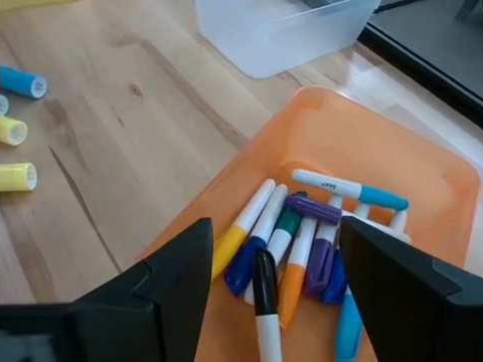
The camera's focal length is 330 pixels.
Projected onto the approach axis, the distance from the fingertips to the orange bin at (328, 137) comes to 15.3 centimeters.
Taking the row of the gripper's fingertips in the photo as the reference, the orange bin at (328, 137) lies above it.
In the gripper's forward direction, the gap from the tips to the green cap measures 10.5 centimeters.
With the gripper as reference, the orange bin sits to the right.
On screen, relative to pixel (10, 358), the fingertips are higher.
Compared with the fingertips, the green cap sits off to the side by 1.4 centimeters to the right.
